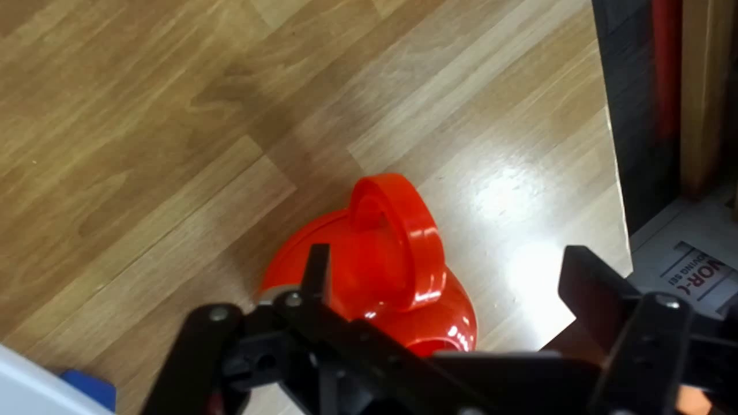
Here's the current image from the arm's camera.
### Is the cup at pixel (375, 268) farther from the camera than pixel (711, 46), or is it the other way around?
Pixel (711, 46) is deeper.

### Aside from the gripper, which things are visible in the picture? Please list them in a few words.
Red cup-like object, wood-grain surface, blue item, white edge, printed cardboard

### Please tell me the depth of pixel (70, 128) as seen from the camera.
That's 17.7 centimeters.

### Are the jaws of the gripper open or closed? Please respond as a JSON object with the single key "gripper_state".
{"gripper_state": "open"}

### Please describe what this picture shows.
A glossy red object with a looped handle, resembling a cup, rests on a wood-grain surface between the black jaws of a gripper.

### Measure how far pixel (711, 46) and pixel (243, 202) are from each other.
I get 168.4 centimeters.

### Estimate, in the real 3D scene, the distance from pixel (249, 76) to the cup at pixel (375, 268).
10.7 centimeters or so.

